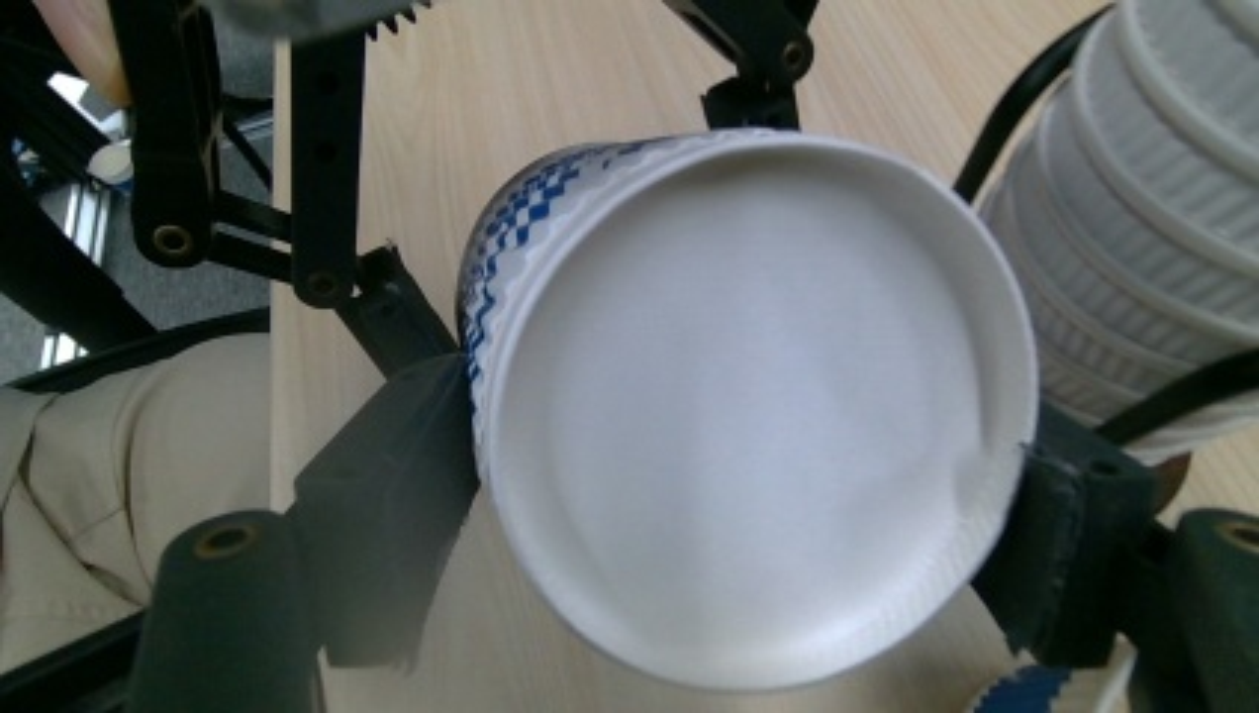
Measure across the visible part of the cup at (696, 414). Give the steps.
Actual size ≈ 6.3 cm
Edges: (476, 438), (1034, 379)
Size in pixels = √((1034 − 476)² + (438 − 379)²) = 561 px
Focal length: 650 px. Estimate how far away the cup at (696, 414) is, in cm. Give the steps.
Depth = focal length × actual size / size in pixels = 650 × 6.3 / 561 = 7.3 cm
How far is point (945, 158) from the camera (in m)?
0.28
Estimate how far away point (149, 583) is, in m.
0.32
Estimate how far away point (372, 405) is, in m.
0.08
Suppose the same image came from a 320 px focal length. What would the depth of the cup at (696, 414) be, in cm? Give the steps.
Depth = focal length × actual size / size in pixels = 320 × 6.3 / 561 = 3.6 cm
